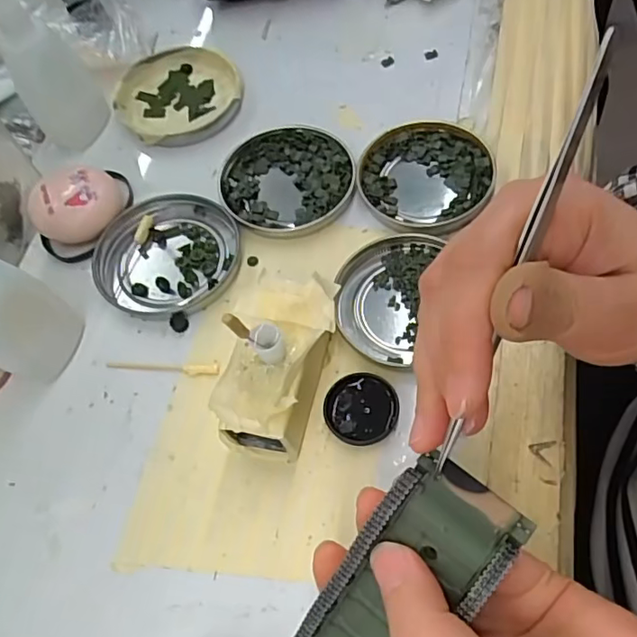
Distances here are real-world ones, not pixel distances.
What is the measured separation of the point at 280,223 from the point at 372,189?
0.06 metres

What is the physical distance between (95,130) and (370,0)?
21.6 centimetres

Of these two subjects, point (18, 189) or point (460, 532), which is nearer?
point (460, 532)

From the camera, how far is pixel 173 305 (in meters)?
0.32

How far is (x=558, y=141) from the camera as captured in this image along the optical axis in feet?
1.09

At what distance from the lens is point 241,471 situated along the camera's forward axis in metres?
0.27

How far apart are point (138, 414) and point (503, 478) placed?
183 mm

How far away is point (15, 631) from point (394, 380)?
0.658 feet

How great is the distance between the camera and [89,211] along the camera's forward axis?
1.120 feet

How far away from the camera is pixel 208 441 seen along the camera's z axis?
0.28m

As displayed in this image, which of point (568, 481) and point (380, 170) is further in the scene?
point (380, 170)

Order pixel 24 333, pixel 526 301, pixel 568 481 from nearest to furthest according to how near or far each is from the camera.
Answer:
pixel 526 301 < pixel 568 481 < pixel 24 333

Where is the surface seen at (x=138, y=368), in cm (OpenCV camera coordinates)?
(-9.2, 2.8, 30.7)

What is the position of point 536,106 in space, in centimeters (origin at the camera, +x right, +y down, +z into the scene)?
(13.7, -13.0, 34.9)

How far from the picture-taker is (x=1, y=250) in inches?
13.79

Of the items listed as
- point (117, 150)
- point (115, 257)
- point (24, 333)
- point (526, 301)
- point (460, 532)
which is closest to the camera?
point (526, 301)

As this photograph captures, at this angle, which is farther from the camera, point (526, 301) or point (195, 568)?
point (195, 568)

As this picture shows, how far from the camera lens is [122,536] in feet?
0.86

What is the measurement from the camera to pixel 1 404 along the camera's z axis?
1.022 ft

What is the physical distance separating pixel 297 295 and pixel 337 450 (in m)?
0.08

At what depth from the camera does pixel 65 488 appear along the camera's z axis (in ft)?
0.92

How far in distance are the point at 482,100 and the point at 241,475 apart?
0.911 feet

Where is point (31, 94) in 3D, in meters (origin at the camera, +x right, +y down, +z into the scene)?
(-0.163, -0.127, 0.371)
